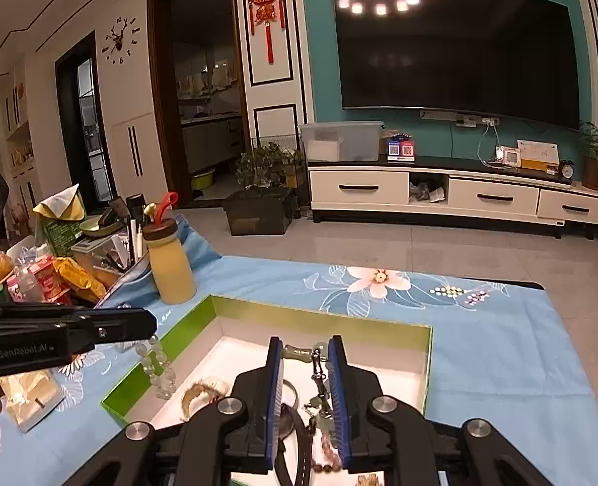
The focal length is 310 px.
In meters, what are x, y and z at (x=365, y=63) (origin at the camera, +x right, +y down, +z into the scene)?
(0.411, -1.162, 1.720)

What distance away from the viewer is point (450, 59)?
1527 mm

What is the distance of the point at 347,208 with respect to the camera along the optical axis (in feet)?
6.210

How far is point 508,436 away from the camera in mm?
212

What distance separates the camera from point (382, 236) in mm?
1742

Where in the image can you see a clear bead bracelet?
[157, 368]

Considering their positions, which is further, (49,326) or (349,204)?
(349,204)

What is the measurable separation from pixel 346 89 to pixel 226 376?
1926 millimetres

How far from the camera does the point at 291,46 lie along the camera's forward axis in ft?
5.986

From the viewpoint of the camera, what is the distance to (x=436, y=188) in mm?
1780

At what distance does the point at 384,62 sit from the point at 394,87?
182 millimetres

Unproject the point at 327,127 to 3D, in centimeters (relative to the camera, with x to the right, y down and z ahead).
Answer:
(16.4, -67.7, 171.7)

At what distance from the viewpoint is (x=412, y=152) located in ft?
5.565

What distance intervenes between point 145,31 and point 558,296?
355.9 centimetres

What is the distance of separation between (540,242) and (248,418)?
207.2 cm

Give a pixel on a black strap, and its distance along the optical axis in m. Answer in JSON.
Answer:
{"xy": [300, 464], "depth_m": 0.214}

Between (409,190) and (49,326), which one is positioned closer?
(49,326)

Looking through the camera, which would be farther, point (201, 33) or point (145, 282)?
point (201, 33)

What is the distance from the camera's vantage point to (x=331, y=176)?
5.997 feet
